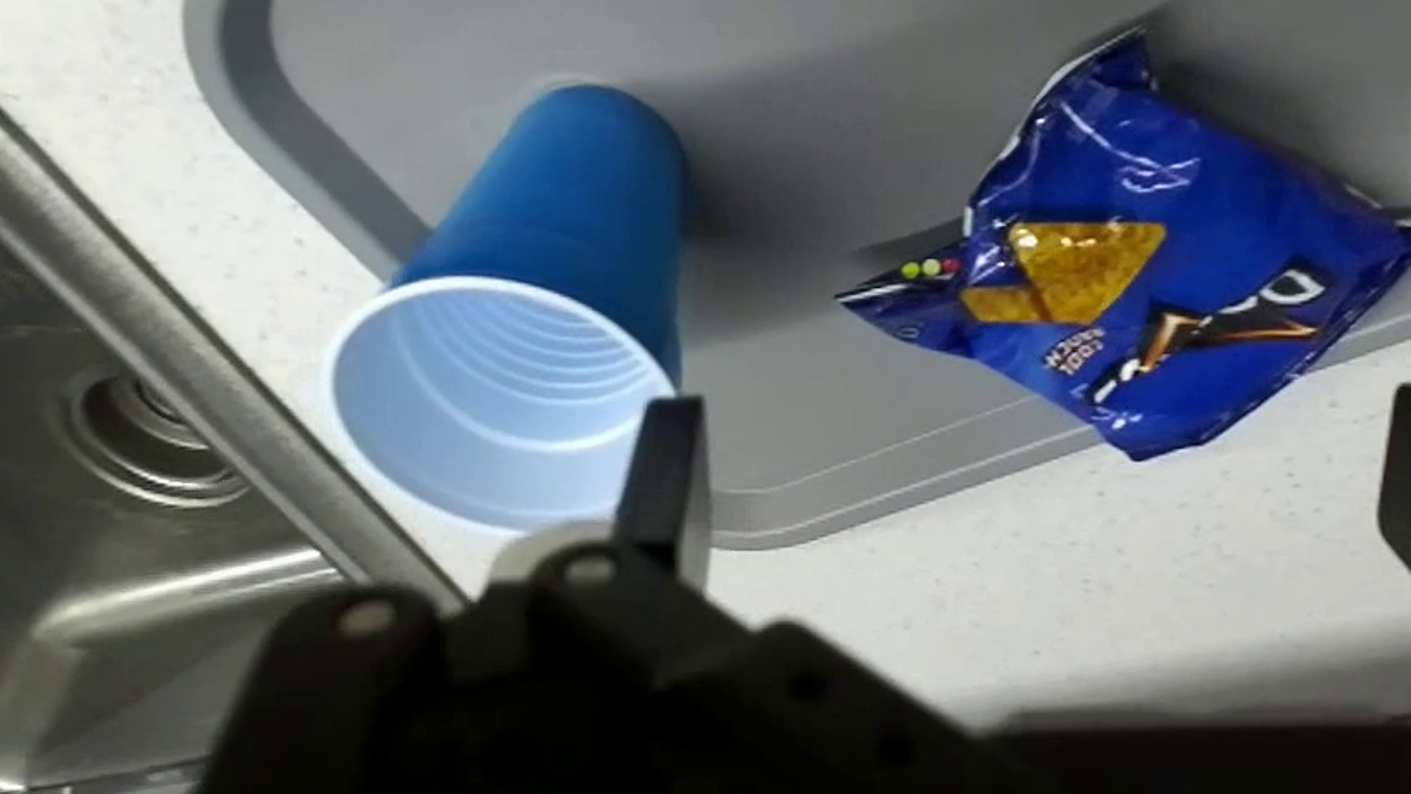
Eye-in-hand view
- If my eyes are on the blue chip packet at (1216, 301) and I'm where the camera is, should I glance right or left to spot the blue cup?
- Left
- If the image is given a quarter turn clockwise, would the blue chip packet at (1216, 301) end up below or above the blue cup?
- Below
